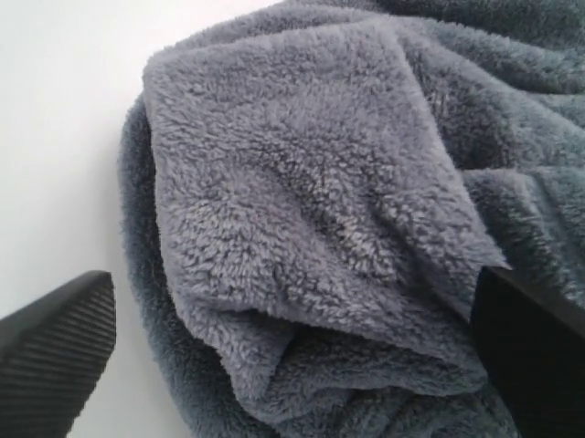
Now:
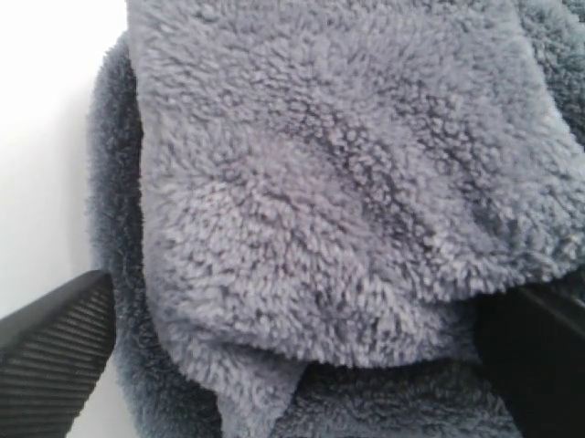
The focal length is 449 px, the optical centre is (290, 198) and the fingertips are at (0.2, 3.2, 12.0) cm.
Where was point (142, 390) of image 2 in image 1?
[172, 362]
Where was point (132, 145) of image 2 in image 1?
[151, 179]
